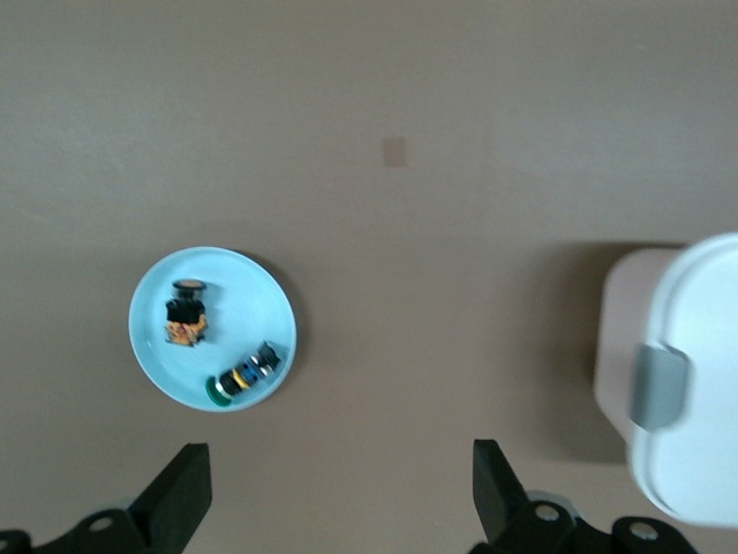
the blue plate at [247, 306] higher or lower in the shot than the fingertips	higher
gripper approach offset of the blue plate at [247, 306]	335 millimetres
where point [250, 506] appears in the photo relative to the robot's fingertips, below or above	below
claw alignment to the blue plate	130 millimetres to the left and 6 millimetres up
